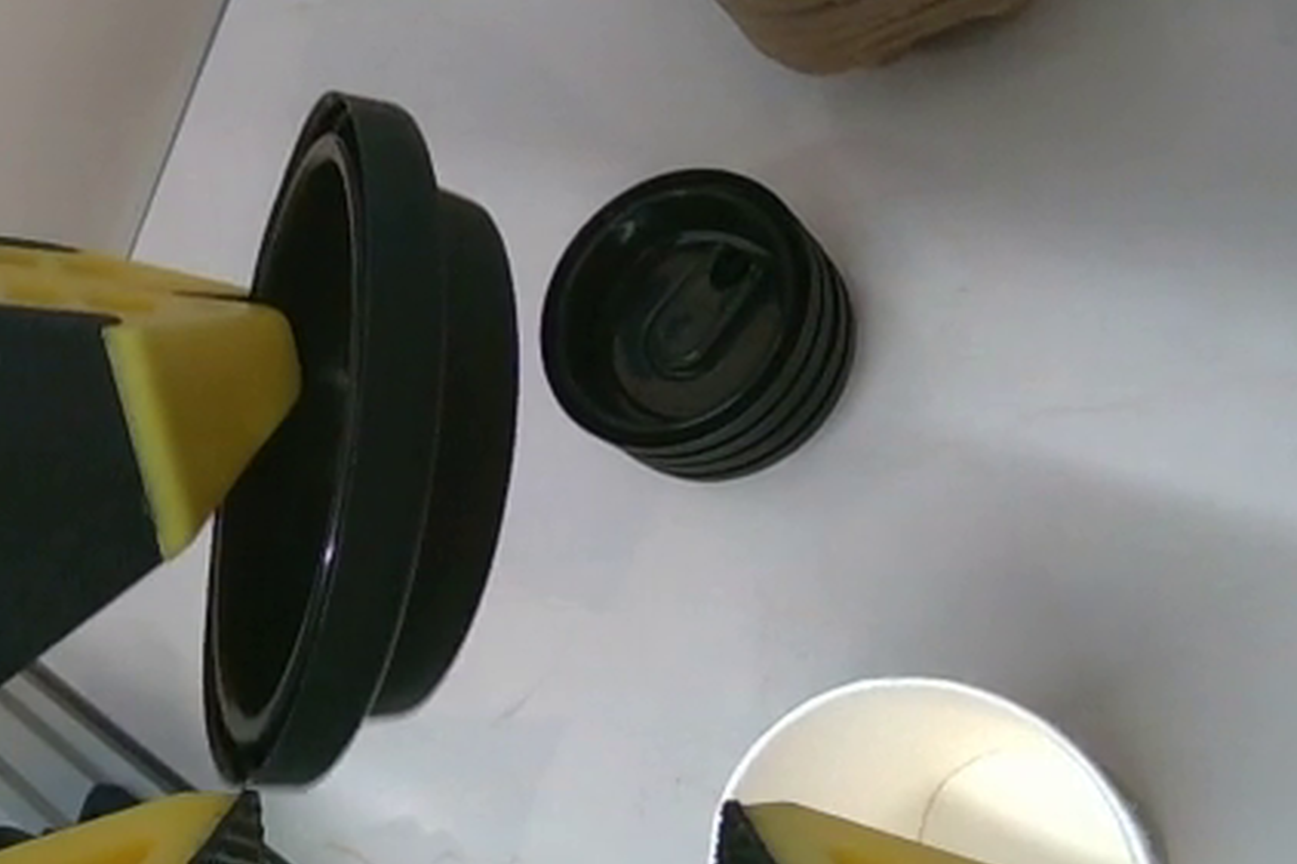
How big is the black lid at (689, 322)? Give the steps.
Actual span: about 9.7 cm
Endpoints: (589, 222), (806, 439)
Span in pixels = sqrt((806 - 589)^2 + (439 - 222)^2) = 307 px
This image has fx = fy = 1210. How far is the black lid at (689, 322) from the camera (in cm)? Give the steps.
Depth = focal length * actual span / span in pixels = 1210 * 9.7 / 307 = 38.2 cm
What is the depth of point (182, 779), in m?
0.527
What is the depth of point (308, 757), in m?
0.141
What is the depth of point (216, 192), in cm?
60.8
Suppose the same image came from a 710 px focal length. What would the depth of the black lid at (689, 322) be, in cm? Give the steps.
Depth = focal length * actual span / span in pixels = 710 * 9.7 / 307 = 22.4 cm
